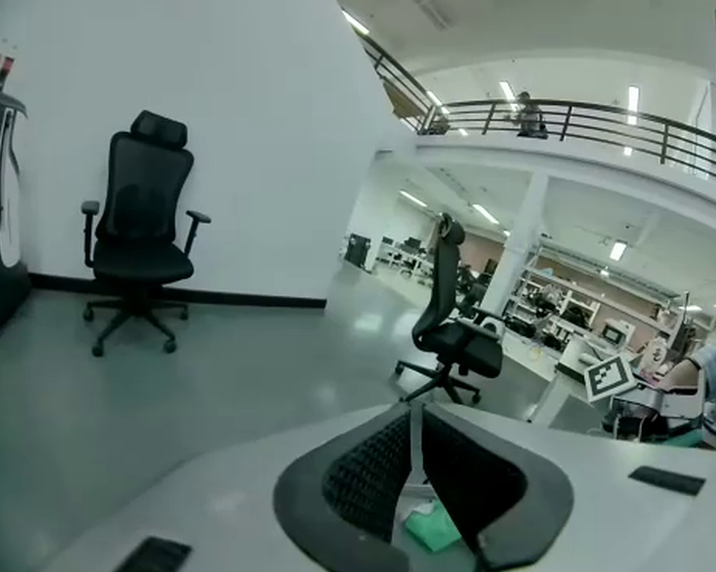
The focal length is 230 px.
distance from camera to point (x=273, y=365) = 4.4 feet
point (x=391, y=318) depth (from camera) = 9.0 feet
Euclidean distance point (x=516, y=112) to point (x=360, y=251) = 13.0 feet
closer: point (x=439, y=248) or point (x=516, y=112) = point (x=439, y=248)
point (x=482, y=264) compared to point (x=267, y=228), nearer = point (x=267, y=228)
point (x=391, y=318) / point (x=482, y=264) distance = 9.5 feet
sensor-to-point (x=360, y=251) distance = 17.1 feet
